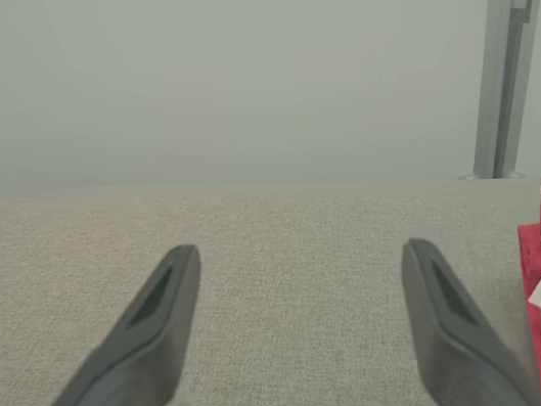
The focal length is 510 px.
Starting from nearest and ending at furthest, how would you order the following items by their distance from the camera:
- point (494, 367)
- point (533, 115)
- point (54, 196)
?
point (494, 367) < point (54, 196) < point (533, 115)

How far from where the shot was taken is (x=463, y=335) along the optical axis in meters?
0.080

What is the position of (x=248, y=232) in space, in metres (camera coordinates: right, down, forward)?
(-0.019, 0.025, 0.423)

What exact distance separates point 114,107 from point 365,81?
1.358 ft

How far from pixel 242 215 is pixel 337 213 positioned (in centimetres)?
8.5

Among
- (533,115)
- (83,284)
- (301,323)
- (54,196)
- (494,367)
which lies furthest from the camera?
(533,115)

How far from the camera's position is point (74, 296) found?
1.238 feet

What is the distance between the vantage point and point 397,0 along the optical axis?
0.709m

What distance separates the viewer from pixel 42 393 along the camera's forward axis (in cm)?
29.1

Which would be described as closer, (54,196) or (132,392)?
(132,392)

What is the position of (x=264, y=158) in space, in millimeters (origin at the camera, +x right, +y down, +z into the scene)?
(-11, -75, 842)

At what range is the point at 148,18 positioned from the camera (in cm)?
78.0

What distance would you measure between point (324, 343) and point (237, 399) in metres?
0.061

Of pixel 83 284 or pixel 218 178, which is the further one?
pixel 218 178

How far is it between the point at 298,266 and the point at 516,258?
0.513ft

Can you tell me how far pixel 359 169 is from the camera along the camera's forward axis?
2.694 feet

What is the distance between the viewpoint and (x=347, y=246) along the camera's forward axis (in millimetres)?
385

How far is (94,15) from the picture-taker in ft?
2.597

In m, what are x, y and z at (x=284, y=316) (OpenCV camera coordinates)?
(0.009, 0.073, 0.321)

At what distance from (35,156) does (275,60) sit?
47.0 cm

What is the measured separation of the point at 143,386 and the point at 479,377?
0.178 feet

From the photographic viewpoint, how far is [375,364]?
279 millimetres

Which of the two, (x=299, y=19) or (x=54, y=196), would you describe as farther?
(x=299, y=19)
